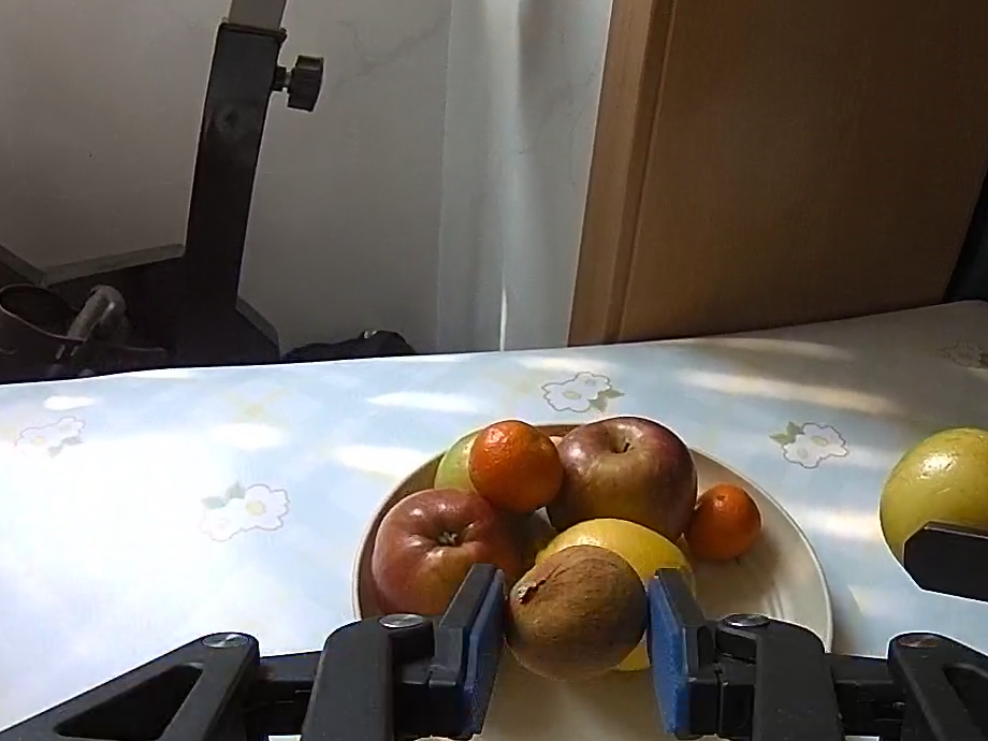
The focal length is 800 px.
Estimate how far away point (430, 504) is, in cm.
29.4
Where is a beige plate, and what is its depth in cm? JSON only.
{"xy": [558, 737], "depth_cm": 28.1}
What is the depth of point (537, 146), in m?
0.68
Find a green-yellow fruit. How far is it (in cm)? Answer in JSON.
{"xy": [958, 475], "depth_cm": 20.1}
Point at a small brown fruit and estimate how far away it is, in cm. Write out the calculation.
Location: (576, 615)
Edge pixels: (577, 547), (577, 679)
Size in the image = 679 - 547 = 132 px
True size ≈ 2.5 cm
Depth = focal length * true size / size in the image = 800 * 2.5 / 132 = 15.2 cm
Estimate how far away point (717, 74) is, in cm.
45.2
